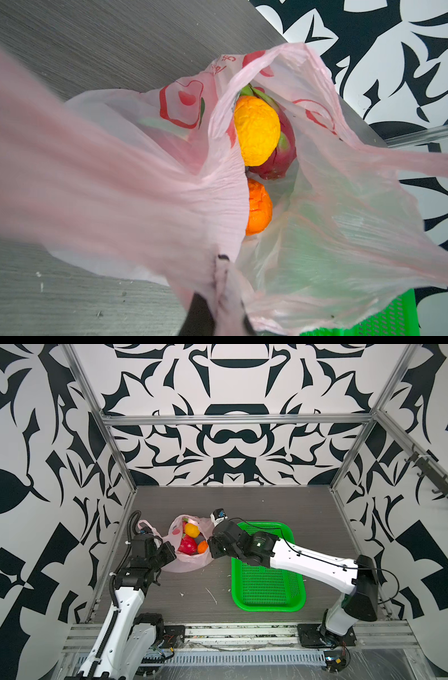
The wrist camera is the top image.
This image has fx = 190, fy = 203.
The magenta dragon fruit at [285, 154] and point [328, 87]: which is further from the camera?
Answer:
the magenta dragon fruit at [285, 154]
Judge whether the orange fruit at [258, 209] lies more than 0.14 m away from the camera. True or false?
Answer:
true
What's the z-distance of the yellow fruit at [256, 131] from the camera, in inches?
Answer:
approx. 7.3 in
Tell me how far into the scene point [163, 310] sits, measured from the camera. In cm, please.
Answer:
approx. 21.6 cm
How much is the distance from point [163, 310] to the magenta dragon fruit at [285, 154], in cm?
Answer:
approx. 22.0 cm
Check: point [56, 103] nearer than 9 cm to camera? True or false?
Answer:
false
